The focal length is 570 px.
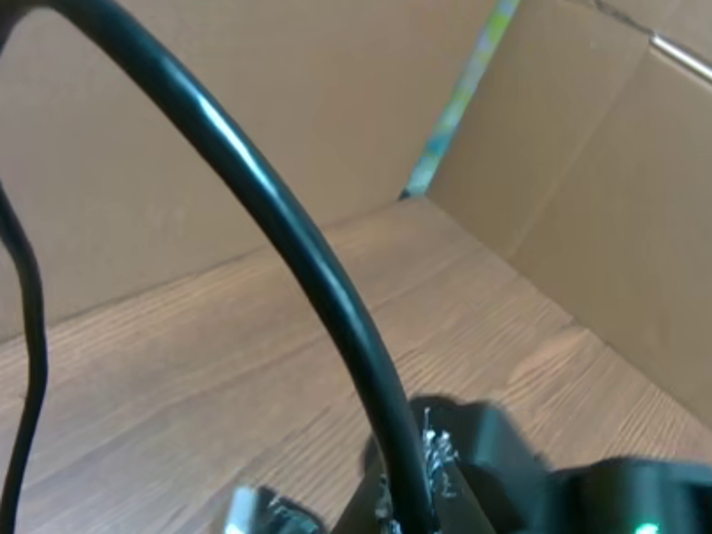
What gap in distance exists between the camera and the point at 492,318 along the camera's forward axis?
2.974ft

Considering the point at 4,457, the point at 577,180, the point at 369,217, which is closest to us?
the point at 4,457

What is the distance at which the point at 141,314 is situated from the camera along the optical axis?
70.3 cm

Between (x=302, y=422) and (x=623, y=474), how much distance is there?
0.443 metres

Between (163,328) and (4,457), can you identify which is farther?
(163,328)

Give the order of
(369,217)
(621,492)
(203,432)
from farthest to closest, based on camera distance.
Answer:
(369,217) > (203,432) > (621,492)

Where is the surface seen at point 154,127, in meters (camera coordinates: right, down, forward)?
(-0.193, -0.134, 0.580)

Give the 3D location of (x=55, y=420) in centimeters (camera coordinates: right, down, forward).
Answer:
(-28.5, 14.7, 57.9)

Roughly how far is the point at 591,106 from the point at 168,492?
0.770 meters

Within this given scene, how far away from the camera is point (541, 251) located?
0.982m

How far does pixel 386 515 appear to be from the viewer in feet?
0.230

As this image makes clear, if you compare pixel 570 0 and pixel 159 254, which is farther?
pixel 570 0

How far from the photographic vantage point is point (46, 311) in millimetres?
642

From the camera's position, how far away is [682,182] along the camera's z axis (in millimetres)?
794

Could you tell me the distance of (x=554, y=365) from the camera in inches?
34.00

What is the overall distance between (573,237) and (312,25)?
21.77 inches

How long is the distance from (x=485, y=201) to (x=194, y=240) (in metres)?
0.533

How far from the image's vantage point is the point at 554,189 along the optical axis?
93.3cm

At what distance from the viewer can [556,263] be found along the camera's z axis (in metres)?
0.970

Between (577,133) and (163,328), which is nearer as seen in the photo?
(163,328)

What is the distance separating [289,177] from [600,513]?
616 millimetres

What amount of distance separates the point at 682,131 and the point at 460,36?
1.162 feet

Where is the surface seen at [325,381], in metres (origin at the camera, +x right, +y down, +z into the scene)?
(-0.036, 0.141, 0.711)
